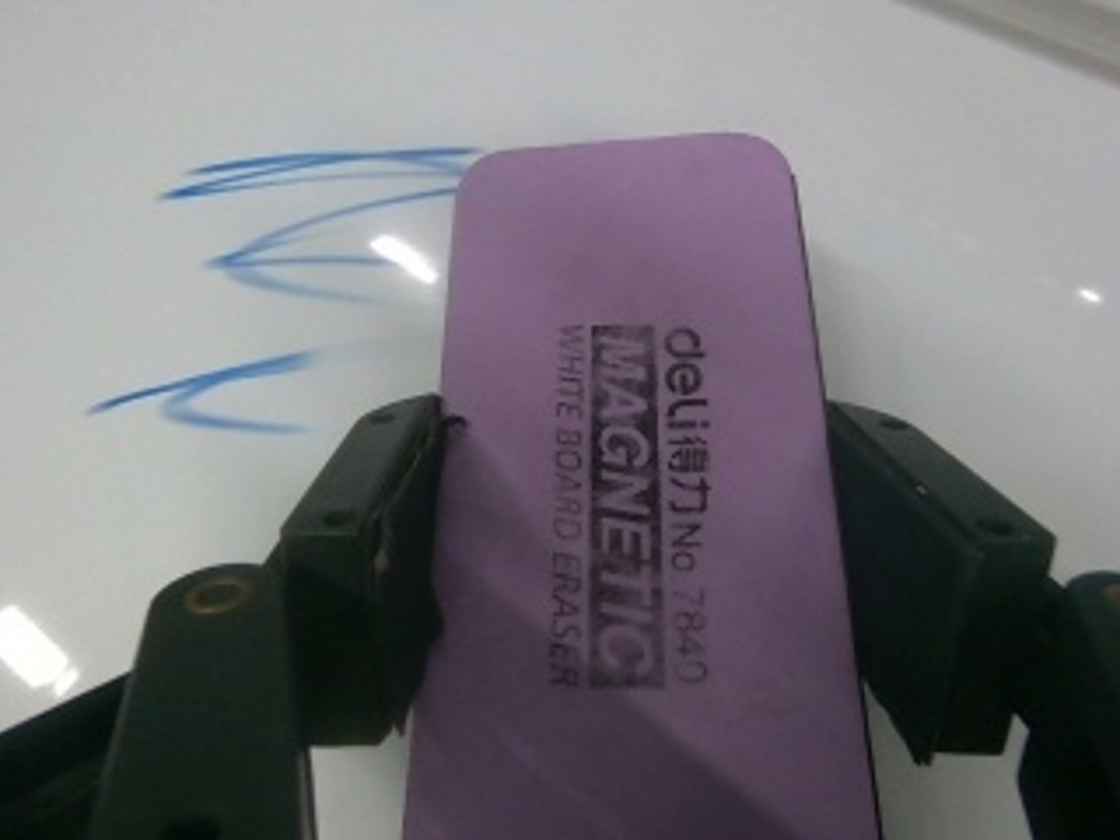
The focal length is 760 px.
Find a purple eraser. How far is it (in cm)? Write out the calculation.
Location: (638, 708)
Endpoints: (442, 488), (831, 488)
Size in pixels = 831 - 442 = 389 px
Physical size: about 4.3 cm
Depth = focal length * physical size / size in pixels = 760 * 4.3 / 389 = 8.4 cm
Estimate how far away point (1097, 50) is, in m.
0.16
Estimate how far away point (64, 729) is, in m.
0.06
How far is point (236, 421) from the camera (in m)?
0.14
